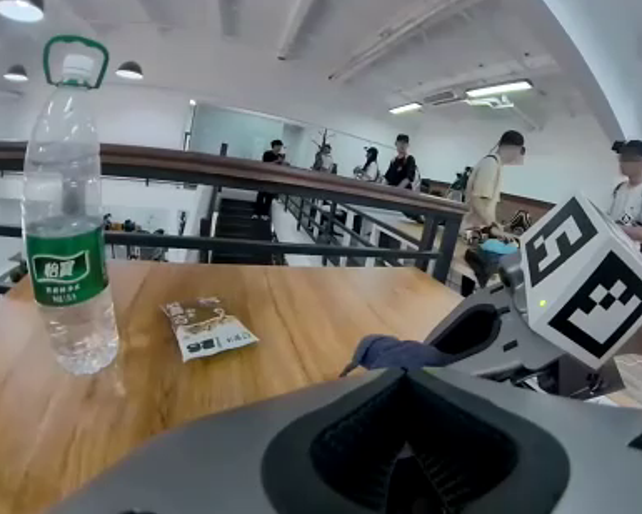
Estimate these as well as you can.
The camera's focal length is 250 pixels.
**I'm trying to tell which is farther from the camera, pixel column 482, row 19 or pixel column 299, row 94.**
pixel column 299, row 94

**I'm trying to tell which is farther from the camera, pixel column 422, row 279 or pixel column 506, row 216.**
pixel column 506, row 216

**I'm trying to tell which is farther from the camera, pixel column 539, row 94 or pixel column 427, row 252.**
pixel column 539, row 94

